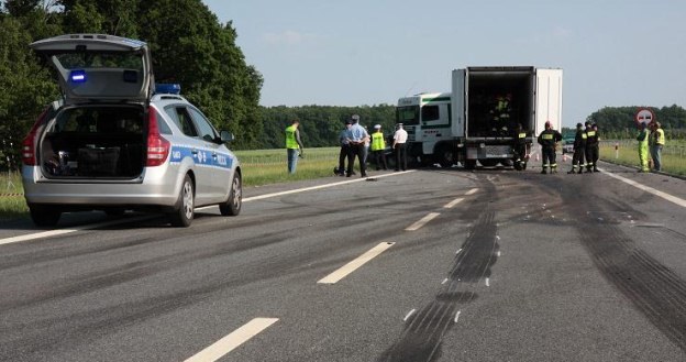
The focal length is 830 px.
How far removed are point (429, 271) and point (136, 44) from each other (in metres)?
5.27

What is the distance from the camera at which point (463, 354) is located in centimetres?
450

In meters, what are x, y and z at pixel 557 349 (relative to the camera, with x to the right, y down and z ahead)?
(1.20, 0.94, 4.64)

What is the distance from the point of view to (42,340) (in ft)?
15.7

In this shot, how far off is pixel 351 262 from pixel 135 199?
3.44m

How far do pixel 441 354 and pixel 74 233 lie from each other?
6784mm

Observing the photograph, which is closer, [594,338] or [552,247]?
[594,338]

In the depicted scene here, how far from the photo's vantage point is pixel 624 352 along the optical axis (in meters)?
4.58

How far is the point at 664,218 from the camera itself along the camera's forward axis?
1216 cm

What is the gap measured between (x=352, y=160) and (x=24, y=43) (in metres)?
24.5

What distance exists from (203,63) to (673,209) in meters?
43.2

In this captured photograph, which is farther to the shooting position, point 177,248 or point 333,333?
point 177,248

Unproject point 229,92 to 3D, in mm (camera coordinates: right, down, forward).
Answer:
(-7850, -6067, 57219)

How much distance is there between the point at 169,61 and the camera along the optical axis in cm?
5369

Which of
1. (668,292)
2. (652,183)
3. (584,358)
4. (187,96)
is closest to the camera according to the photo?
(584,358)

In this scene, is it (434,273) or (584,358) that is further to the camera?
(434,273)

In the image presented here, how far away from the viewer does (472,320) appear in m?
5.33

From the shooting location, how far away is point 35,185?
10070mm

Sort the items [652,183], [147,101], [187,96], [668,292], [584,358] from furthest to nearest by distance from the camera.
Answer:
[187,96] → [652,183] → [147,101] → [668,292] → [584,358]

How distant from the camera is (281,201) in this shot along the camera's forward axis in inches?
595

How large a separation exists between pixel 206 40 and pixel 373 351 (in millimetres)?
51532

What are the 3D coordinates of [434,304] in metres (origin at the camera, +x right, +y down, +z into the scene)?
(0.65, 0.87, 5.84)

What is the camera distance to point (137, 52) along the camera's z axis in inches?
414
